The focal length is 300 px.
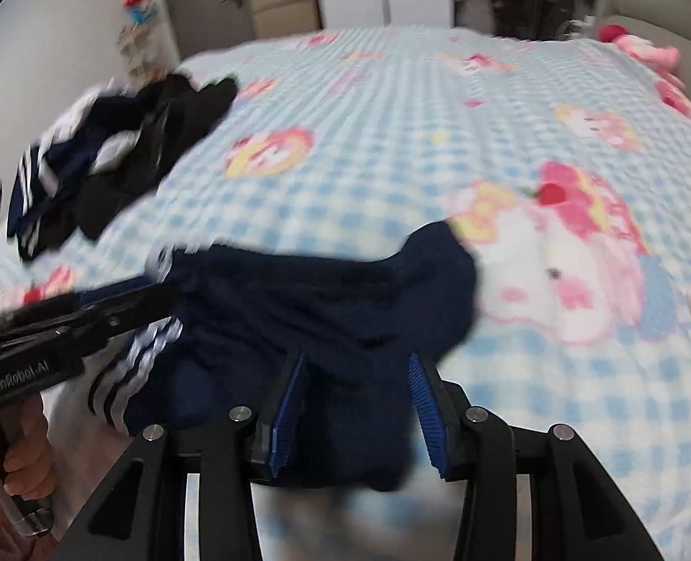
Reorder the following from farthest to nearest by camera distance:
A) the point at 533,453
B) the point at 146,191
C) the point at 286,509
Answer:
the point at 146,191 → the point at 286,509 → the point at 533,453

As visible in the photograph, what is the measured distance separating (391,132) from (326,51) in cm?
67.7

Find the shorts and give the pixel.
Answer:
(328,304)

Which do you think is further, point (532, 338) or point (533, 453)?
point (532, 338)

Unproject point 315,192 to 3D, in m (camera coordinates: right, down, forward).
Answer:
(-0.025, -0.072, 0.239)

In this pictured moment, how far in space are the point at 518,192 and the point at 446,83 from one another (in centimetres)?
33.6

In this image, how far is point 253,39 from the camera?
1767mm

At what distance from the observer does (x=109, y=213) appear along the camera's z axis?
10.17 inches

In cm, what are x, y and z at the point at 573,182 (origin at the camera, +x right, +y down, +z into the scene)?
(21.6, -9.4, 21.5)

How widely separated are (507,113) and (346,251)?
33.7cm

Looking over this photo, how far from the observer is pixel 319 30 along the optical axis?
1.429m

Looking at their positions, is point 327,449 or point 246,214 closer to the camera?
point 327,449

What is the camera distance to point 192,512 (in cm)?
9.9

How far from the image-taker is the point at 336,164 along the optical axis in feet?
0.885

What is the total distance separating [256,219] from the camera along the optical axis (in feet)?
0.739

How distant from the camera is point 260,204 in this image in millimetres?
235

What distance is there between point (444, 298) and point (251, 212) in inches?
6.40

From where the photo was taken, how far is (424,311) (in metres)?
0.148
